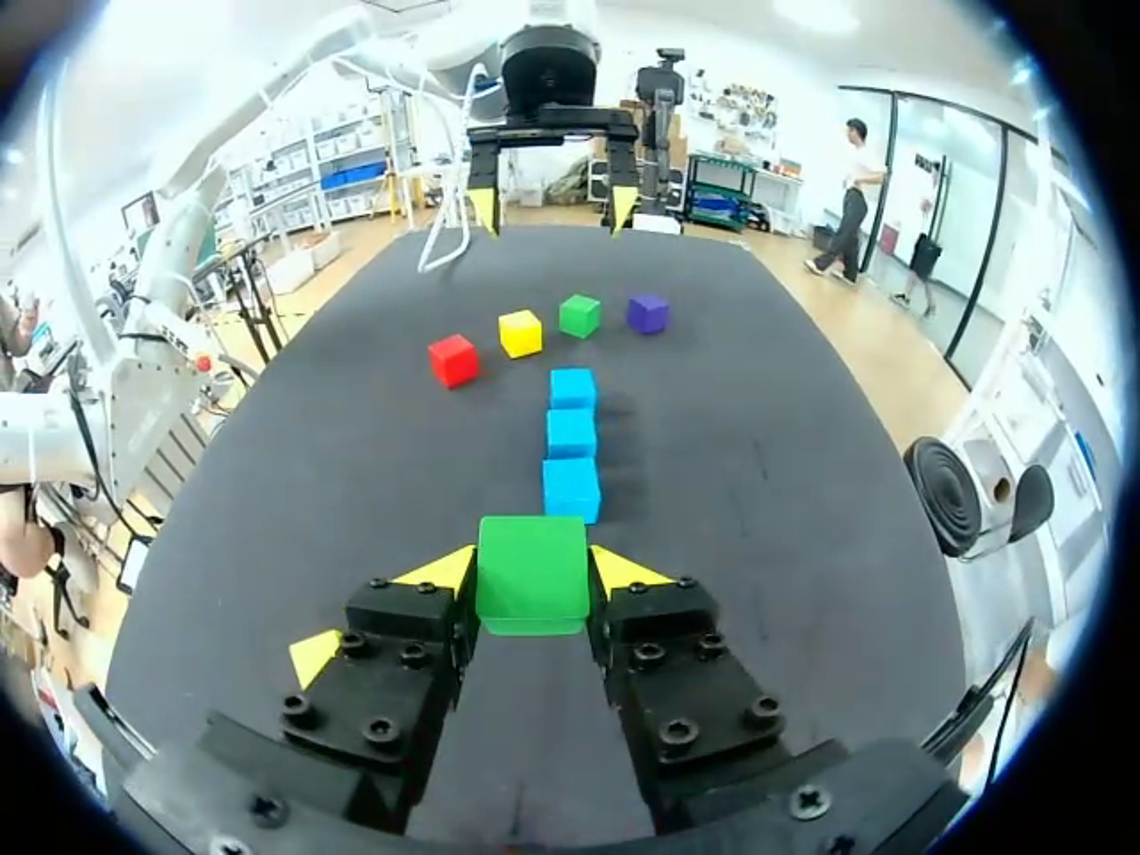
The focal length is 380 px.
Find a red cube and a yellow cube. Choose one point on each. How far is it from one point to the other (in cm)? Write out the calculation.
Red cube: at (453, 355), depth ≈ 29.8 cm
Yellow cube: at (521, 328), depth ≈ 32.7 cm
Difference across the image ≈ 6.0 cm
Depth difference = 32.7 - 29.8 = 2.9 cm
Total distance = √(difference across the image² + depth difference²) = √(6.0² + 2.9²) = 6.7 cm
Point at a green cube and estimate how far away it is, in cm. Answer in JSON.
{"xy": [531, 592], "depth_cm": 8.9}
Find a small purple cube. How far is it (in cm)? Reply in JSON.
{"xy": [647, 316], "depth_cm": 35.8}
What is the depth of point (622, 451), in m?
0.26
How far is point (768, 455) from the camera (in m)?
0.26
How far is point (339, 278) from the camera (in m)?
2.42
